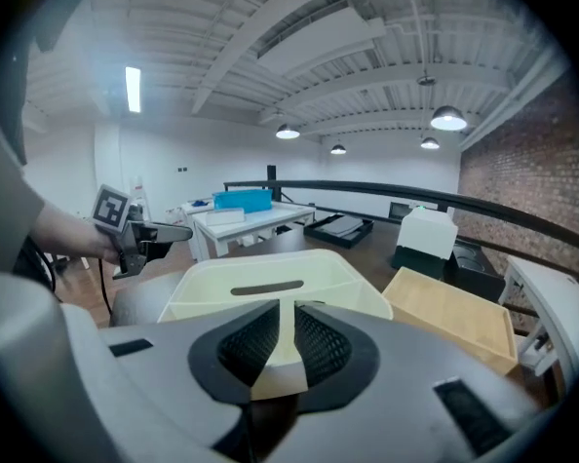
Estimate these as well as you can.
The spot at (x=362, y=161) sits 4284mm from the camera.
The camera's distance to the spot at (x=253, y=313) comes out to 83mm.
The range from the camera to the spot at (x=397, y=259) is 363mm.
From the lens, the spot at (x=149, y=224) is about 207mm away.
Comparing the spot at (x=207, y=106) and the spot at (x=239, y=127), the smaller distance from the camera belongs to the spot at (x=207, y=106).
The real-world distance between the spot at (x=397, y=259) and the spot at (x=362, y=330) is approximately 408mm.
